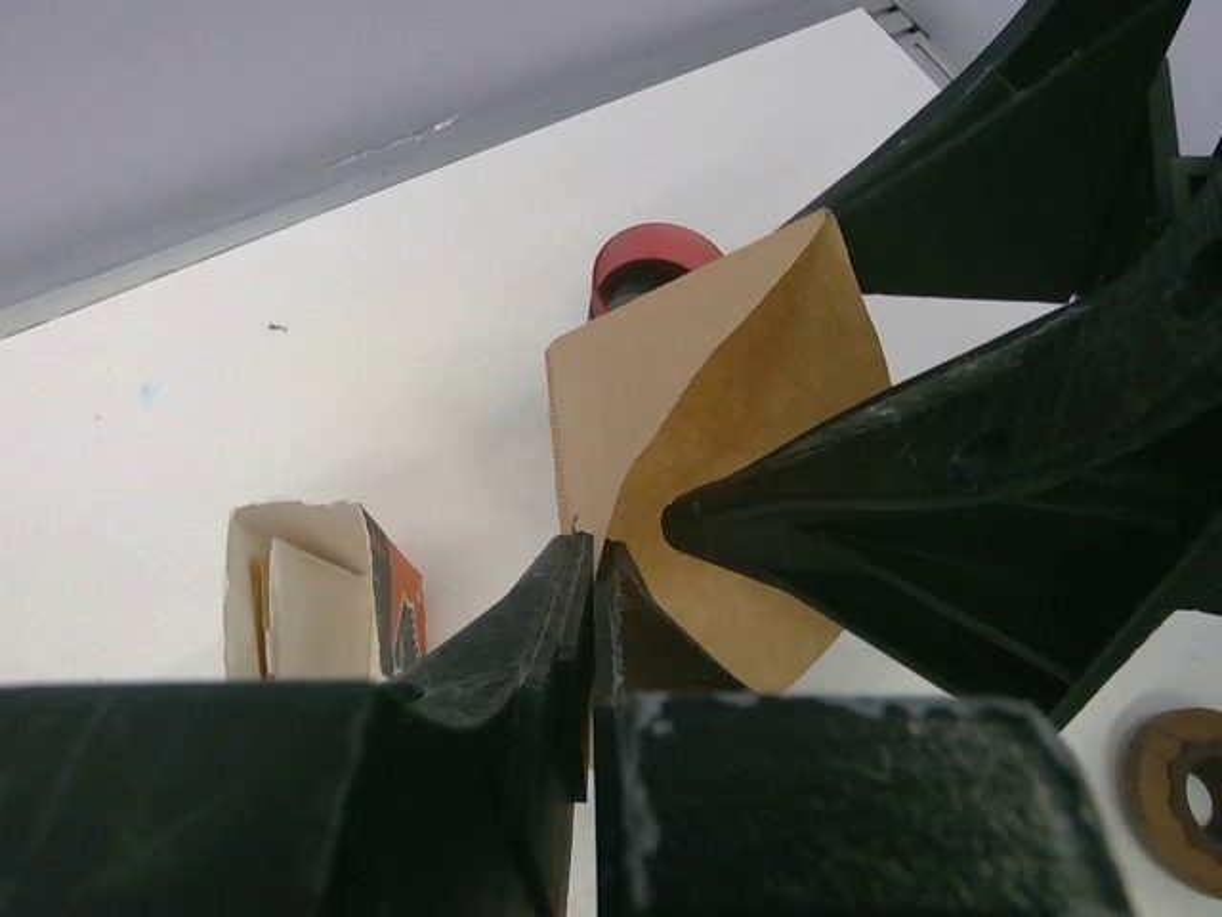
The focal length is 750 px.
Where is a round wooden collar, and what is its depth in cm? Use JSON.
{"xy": [1177, 746], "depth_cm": 41.9}
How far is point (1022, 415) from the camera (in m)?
0.091
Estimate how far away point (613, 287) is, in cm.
40.7
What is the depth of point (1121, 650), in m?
0.102
